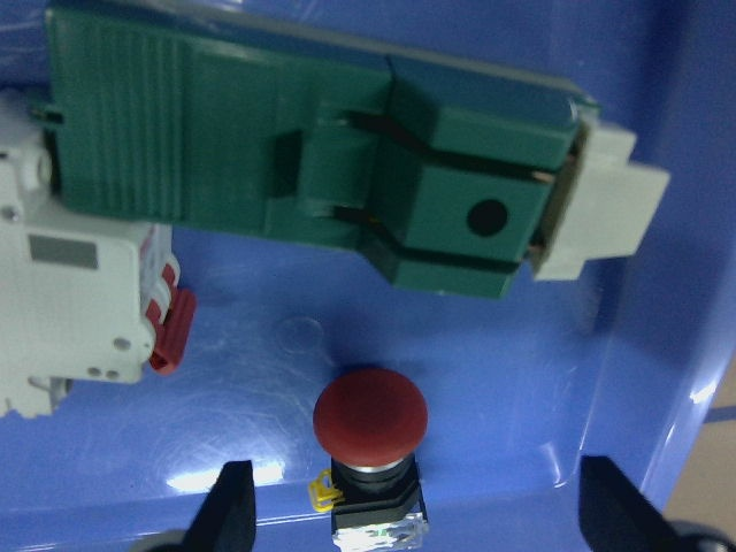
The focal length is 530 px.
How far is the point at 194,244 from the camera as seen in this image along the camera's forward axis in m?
0.157

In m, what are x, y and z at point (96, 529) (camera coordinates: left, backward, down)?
(0.121, -0.233, 0.110)

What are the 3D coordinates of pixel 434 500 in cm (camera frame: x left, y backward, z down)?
(-2.9, -24.6, 10.3)

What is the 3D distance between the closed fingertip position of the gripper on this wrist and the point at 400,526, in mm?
55

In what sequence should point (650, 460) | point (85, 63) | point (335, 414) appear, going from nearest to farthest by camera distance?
point (85, 63)
point (335, 414)
point (650, 460)

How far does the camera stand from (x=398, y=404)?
0.582ft

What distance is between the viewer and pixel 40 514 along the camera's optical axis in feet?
0.733

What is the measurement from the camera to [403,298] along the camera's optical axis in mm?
178

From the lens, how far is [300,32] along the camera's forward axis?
114mm

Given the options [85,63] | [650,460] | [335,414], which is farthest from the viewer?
[650,460]

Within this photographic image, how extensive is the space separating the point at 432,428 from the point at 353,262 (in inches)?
3.50

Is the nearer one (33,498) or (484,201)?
(484,201)

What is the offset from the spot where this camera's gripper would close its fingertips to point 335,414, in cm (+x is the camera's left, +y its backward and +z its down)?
(2.4, -1.6, -1.2)

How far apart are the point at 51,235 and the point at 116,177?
0.019 m

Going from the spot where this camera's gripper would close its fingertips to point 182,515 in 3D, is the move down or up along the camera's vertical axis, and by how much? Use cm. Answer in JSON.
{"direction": "down", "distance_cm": 4.7}

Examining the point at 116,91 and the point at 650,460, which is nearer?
the point at 116,91

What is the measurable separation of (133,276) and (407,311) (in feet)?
0.296

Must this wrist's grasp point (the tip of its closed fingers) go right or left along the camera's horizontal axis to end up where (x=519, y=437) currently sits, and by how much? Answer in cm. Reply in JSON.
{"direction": "right", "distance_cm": 5.1}

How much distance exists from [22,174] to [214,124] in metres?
0.040

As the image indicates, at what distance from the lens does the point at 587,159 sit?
109 mm

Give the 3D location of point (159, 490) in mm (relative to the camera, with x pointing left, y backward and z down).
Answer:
(89, -223, 89)

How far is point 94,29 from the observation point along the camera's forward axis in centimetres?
9.8

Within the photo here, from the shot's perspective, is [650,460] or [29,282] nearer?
[29,282]

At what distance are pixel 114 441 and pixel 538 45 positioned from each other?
19.7cm

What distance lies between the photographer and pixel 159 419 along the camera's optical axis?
7.81 inches

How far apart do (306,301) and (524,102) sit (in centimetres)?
9.5

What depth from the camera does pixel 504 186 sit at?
10.4 centimetres
